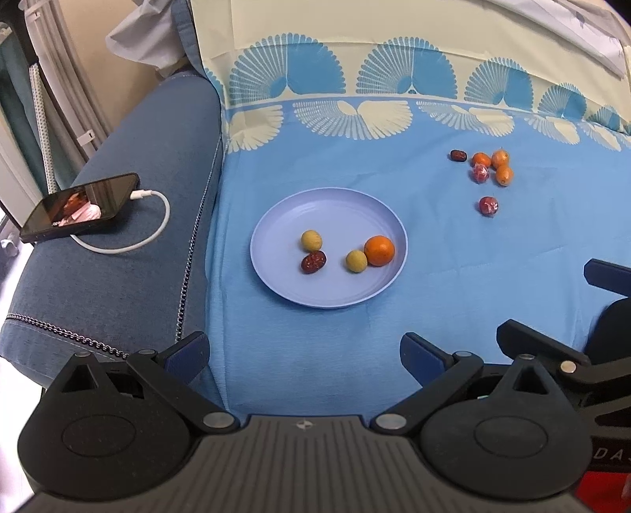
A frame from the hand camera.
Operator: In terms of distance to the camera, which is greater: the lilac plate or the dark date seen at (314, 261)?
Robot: lilac plate
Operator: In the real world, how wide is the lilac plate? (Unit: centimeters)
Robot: 20.0
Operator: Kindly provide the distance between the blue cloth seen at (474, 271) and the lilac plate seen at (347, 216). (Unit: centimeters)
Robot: 19.4
